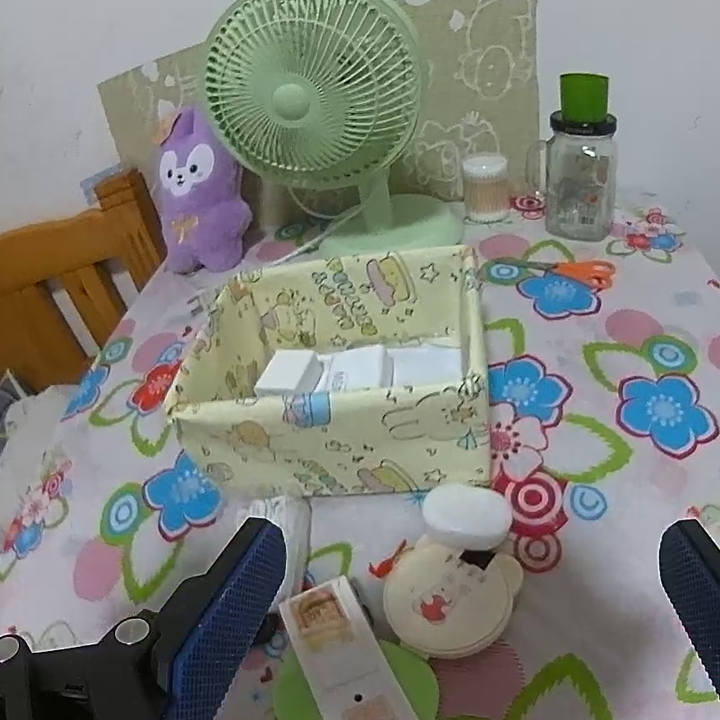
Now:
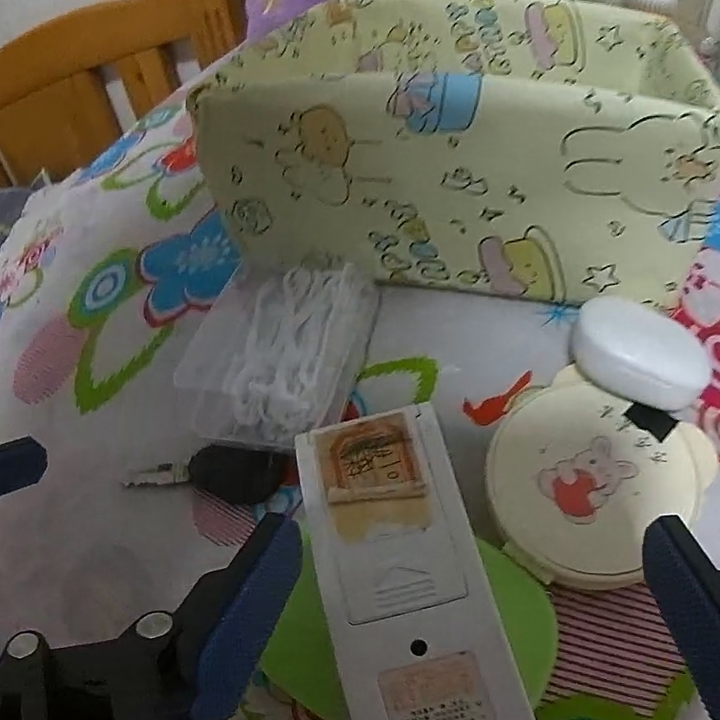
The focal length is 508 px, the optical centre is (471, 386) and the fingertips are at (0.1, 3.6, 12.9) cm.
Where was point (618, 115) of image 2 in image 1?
[407, 401]
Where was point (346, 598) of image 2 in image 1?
[319, 680]
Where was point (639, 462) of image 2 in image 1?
[470, 584]
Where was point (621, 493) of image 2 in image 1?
[461, 604]
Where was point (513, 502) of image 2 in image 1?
[399, 620]
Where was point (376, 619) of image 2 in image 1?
[335, 687]
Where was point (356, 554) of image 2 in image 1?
[319, 658]
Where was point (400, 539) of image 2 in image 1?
[340, 647]
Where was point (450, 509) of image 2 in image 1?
[362, 629]
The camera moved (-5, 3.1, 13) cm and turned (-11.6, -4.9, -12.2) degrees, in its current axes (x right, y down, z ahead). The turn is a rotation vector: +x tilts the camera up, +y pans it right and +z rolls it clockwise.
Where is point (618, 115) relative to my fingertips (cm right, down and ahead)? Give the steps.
In image 1: (407, 401)
Lens distortion: too large to triangulate
Depth ≈ 13.1 cm
Right of the camera ≈ 4.4 cm
Down from the camera ≈ -8.1 cm
Offset = (right, down, depth) - fingertips = (4.4, -8.1, 13.1) - (0.1, 3.6, 12.9) = (4.3, -11.7, 0.2) cm
Between the fingers? no
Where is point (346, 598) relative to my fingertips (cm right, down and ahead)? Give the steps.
In image 1: (319, 680)
Lens distortion: too large to triangulate
Depth ≈ 11.9 cm
Right of the camera ≈ -3.2 cm
Down from the camera ≈ 5.4 cm
Offset = (right, down, depth) - fingertips = (-3.2, 5.4, 11.9) - (0.1, 3.6, 12.9) = (-3.3, 1.8, -1.0) cm
Between the fingers? maybe
